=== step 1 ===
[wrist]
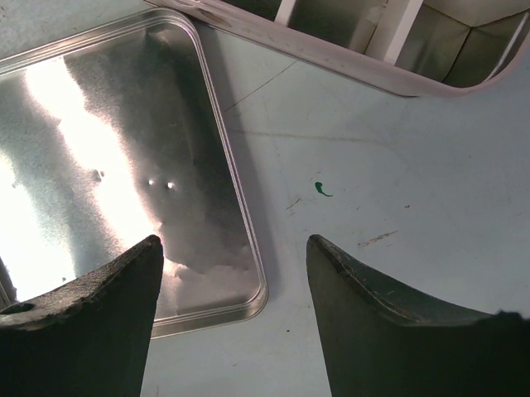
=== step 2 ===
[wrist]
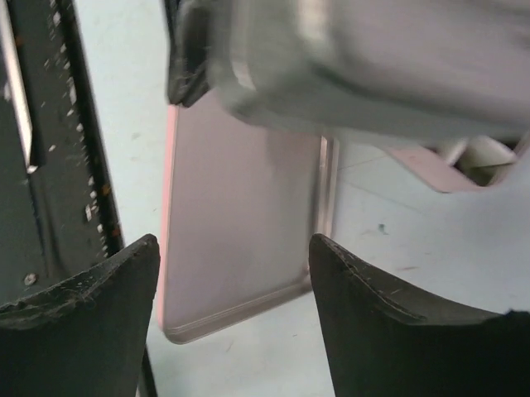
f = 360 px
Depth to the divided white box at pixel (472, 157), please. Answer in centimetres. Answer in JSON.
{"result_cm": 36.0}
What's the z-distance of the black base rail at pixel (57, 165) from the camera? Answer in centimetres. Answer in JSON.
{"result_cm": 33.0}
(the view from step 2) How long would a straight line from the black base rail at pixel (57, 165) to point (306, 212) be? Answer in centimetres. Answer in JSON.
{"result_cm": 24.7}
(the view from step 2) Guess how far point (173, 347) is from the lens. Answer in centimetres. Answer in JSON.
{"result_cm": 34.1}
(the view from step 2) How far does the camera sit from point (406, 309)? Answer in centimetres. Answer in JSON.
{"result_cm": 7.4}
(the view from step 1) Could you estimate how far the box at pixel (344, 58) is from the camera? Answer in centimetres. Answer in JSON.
{"result_cm": 15.4}
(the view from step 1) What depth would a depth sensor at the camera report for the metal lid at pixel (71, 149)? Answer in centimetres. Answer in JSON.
{"result_cm": 20.5}
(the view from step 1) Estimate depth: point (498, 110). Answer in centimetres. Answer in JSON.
{"result_cm": 20.3}
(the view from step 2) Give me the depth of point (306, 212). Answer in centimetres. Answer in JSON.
{"result_cm": 35.0}
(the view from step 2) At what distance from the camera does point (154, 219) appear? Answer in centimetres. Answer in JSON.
{"result_cm": 34.1}
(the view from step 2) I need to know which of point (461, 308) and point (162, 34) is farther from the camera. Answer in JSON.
{"result": "point (162, 34)"}
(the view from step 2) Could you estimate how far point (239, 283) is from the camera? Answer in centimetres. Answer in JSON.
{"result_cm": 27.8}
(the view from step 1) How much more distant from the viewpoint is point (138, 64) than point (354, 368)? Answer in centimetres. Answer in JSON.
{"result_cm": 10.1}
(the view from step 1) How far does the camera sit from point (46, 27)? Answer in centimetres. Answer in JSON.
{"result_cm": 18.8}
